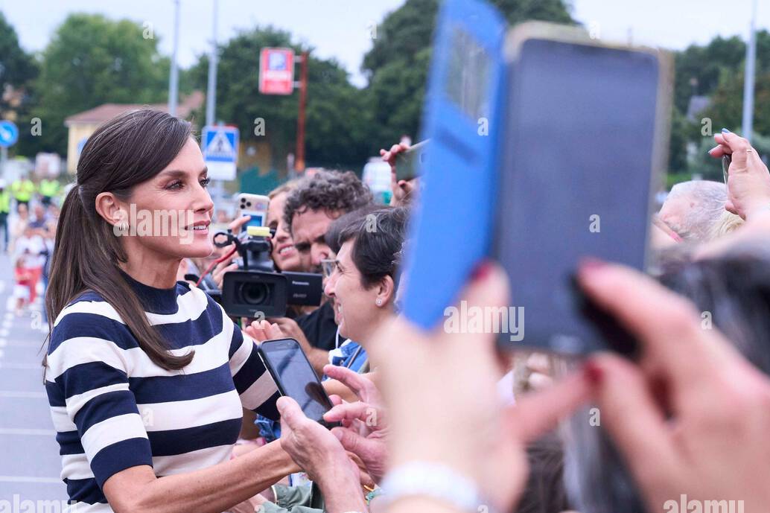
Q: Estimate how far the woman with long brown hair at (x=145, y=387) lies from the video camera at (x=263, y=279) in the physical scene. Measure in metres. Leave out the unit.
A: 1.23
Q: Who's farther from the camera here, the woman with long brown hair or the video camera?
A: video camera
